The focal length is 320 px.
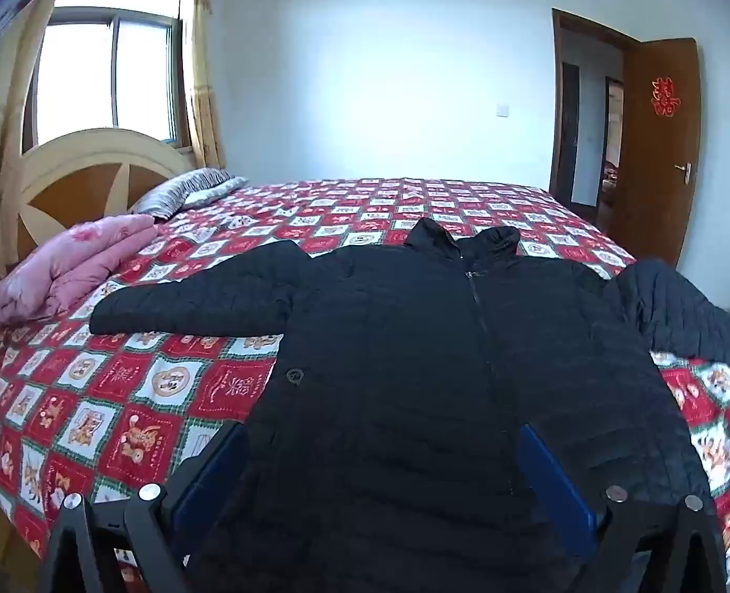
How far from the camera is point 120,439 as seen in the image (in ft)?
0.75

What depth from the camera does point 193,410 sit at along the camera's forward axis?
10.36 inches

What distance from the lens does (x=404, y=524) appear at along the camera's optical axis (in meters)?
0.17

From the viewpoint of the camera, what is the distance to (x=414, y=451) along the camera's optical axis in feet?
0.71

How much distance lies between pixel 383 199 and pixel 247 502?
71.9 cm

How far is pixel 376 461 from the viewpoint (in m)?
0.21

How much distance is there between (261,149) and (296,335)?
7.756 feet

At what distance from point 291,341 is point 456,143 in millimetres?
2254

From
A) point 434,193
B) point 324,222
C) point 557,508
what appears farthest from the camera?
point 434,193

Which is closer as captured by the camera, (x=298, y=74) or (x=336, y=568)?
(x=336, y=568)

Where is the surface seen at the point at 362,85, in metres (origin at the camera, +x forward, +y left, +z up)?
(1.943, 0.039, 1.502)

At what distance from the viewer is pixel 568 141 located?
3121mm

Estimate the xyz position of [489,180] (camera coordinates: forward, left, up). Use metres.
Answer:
(2.210, -0.917, 0.895)

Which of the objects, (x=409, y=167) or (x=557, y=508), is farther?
(x=409, y=167)

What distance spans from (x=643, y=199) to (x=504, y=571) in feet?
9.06

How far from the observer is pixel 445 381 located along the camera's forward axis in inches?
10.45

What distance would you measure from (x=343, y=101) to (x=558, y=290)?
86.87 inches

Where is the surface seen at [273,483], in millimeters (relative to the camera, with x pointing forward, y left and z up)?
(199, 68, -133)

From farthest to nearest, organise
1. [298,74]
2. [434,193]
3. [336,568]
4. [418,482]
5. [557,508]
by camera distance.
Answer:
[298,74]
[434,193]
[418,482]
[336,568]
[557,508]

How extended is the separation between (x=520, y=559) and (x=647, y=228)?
267.4cm

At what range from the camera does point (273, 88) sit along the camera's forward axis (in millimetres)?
1970

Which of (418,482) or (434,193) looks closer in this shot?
(418,482)

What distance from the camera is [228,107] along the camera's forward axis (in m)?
2.04
